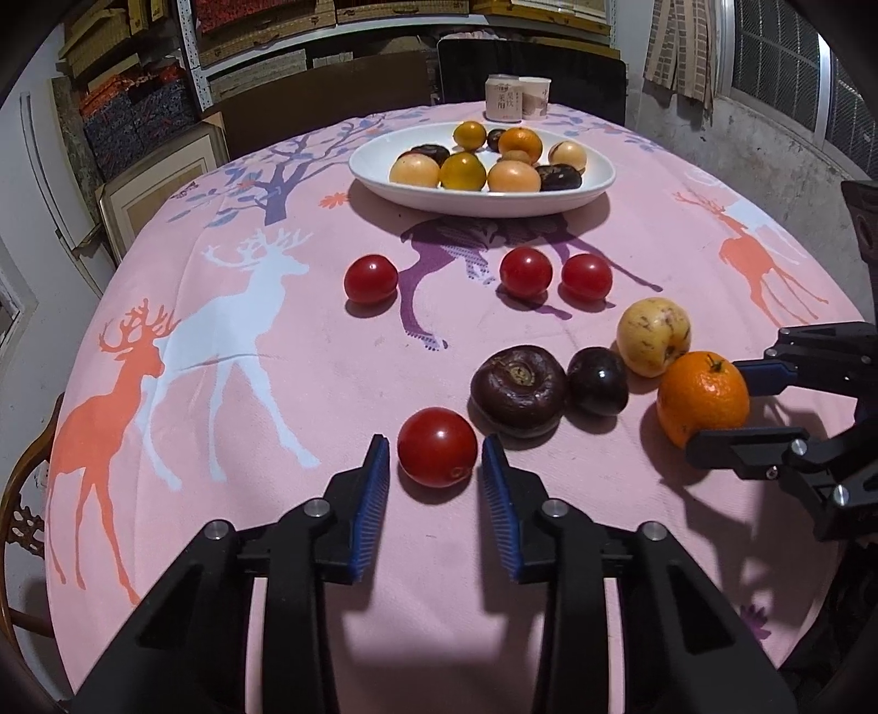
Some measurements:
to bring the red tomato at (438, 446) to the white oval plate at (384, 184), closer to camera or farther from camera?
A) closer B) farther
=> B
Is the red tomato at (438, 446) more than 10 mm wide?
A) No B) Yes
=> B
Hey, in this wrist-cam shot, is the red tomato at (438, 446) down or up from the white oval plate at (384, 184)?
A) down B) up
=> A
